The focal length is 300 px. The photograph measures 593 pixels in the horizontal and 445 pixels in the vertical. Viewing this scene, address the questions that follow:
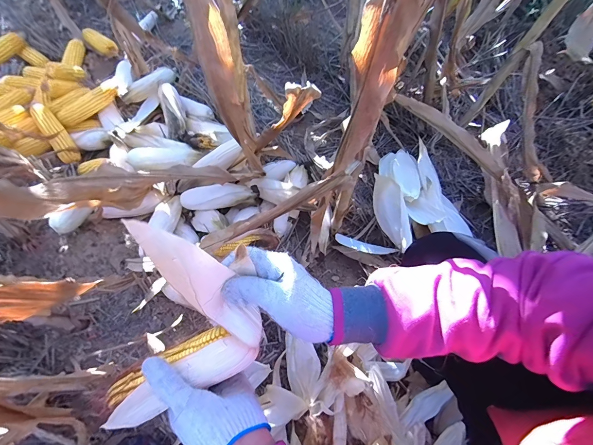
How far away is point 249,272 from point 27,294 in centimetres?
33.7

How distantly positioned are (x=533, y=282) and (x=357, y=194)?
0.618 m

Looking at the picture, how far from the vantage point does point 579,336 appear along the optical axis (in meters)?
0.245

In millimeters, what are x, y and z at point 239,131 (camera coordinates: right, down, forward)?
(-110, -177, 590)

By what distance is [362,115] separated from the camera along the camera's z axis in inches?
16.08

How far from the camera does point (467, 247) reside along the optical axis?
39.9cm

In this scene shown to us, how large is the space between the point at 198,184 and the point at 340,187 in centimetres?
44.9

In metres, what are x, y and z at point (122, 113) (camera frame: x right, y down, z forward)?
(-0.572, -0.358, 1.000)

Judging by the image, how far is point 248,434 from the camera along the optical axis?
290mm

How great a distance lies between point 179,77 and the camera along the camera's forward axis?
1005mm

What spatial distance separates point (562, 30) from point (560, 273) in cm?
142.8

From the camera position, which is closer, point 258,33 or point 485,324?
point 485,324

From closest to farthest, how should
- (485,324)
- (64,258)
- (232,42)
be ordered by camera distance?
(485,324) < (232,42) < (64,258)

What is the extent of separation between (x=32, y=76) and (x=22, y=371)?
38.03 inches

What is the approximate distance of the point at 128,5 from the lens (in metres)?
1.170

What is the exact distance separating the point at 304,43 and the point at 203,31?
730mm

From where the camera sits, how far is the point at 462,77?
1.041 m

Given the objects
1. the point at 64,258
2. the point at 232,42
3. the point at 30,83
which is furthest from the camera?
the point at 30,83

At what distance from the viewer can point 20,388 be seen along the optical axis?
32.9 cm

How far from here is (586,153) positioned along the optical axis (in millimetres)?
977

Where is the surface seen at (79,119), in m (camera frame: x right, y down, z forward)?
(-0.679, -0.322, 0.953)

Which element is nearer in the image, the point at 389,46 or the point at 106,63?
the point at 389,46

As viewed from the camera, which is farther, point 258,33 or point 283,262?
point 258,33
